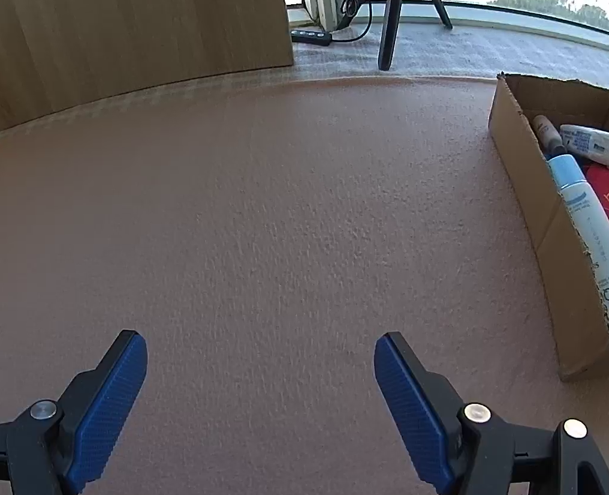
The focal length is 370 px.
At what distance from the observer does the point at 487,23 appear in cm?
47.2

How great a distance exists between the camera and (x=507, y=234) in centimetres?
26.1

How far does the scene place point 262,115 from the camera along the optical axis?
369 mm

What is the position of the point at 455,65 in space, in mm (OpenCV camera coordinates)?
(201, -229, 408)

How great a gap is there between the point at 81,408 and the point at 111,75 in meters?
0.50

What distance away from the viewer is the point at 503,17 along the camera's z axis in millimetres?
473

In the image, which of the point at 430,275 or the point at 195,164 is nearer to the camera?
the point at 430,275

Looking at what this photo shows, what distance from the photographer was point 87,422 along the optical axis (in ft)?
0.21

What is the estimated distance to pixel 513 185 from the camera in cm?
28.3

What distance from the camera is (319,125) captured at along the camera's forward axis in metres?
0.35

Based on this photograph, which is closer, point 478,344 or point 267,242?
point 478,344

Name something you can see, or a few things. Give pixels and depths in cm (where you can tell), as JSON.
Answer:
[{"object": "white tube", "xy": [599, 142]}, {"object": "cardboard box", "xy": [526, 176], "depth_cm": 25.4}, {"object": "white-and-blue bottle", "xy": [596, 242]}]

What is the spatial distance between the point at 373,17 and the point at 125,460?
61.6 cm

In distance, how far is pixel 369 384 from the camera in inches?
8.39

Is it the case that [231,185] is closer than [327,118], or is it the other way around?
[231,185]

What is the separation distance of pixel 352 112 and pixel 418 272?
0.620ft

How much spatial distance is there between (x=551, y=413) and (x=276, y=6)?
1.552 ft

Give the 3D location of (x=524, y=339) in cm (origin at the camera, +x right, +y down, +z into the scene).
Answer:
(15.2, 6.2, 21.5)
